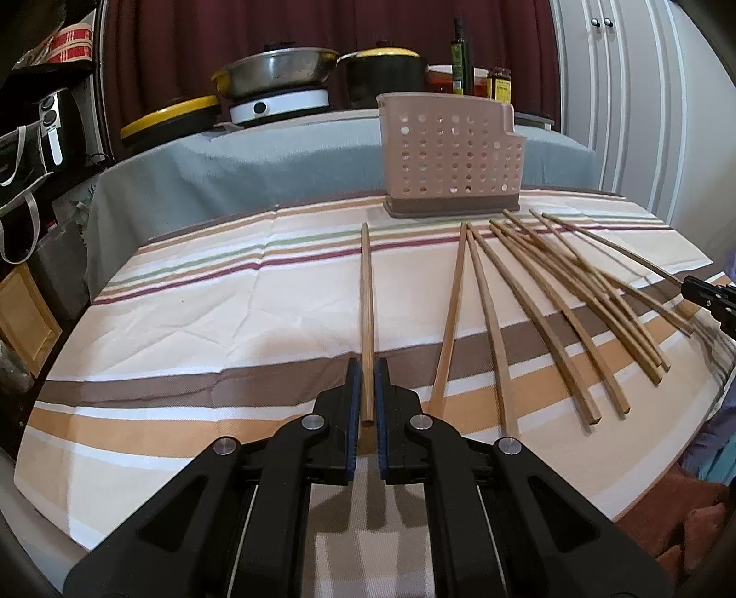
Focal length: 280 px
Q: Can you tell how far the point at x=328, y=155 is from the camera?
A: approximately 18.9 in
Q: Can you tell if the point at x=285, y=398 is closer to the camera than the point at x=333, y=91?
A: yes
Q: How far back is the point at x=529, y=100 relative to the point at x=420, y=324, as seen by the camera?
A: approximately 21.9 in
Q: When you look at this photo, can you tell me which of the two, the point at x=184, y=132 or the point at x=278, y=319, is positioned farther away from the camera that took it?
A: the point at x=184, y=132
